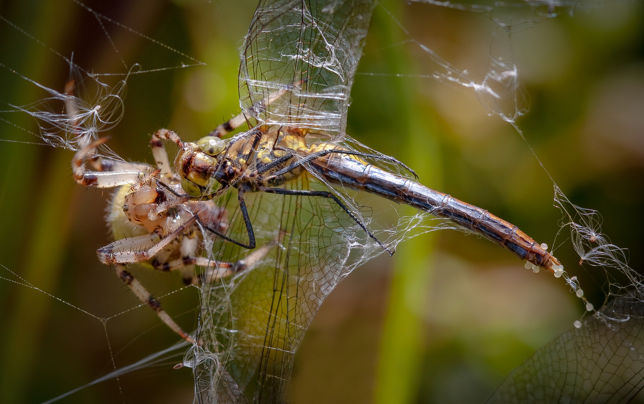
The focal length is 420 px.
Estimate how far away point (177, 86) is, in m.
0.04
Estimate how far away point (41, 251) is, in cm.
4.1
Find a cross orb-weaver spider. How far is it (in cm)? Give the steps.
Position in the image: (156, 220)
Opposite edges: (94, 141), (197, 342)
Size in pixels = √((197 − 94)² + (342 − 141)²) = 226 px
Physical size ≈ 1.8 cm
Depth = focal length × physical size ÷ size in pixels = 420 × 1.8 ÷ 226 = 3.3 cm
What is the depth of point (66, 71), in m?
0.04
